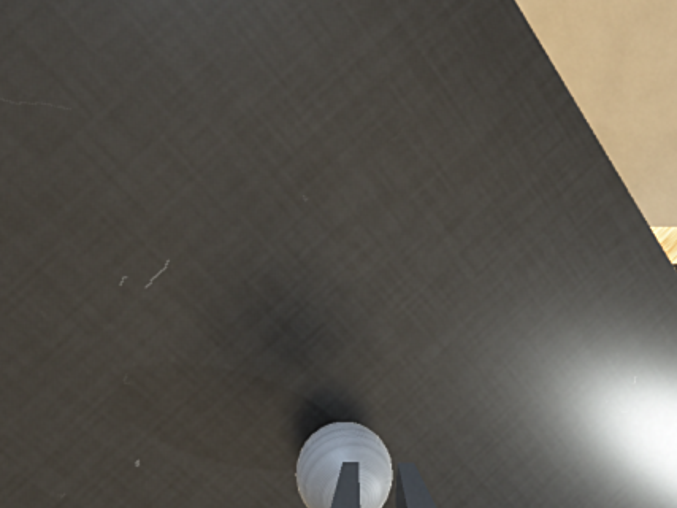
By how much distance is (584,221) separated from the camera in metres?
0.21

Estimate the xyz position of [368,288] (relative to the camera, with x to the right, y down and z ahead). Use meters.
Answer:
(0.015, 0.018, 0.193)

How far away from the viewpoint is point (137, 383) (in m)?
0.18

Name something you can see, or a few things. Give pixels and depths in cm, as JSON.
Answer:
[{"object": "ball", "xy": [327, 465], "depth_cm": 15.7}]

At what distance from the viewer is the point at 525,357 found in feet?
0.69

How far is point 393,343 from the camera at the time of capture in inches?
7.76

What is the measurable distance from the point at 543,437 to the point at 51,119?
0.27m

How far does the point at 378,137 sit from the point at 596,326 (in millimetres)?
153

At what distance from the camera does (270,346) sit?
0.613ft

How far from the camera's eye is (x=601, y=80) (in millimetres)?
576

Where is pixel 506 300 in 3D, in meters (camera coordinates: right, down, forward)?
(0.086, 0.025, 0.206)

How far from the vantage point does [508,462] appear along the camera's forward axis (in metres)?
0.21

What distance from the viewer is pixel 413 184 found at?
0.19 m
